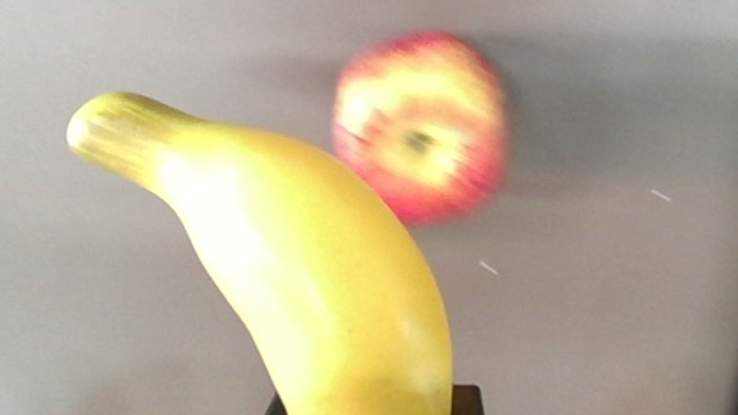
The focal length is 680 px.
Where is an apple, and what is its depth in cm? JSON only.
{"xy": [419, 99], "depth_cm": 24.8}
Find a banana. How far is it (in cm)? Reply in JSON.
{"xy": [329, 282], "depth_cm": 13.1}
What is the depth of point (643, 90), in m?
0.301
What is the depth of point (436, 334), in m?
0.142
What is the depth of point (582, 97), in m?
0.304
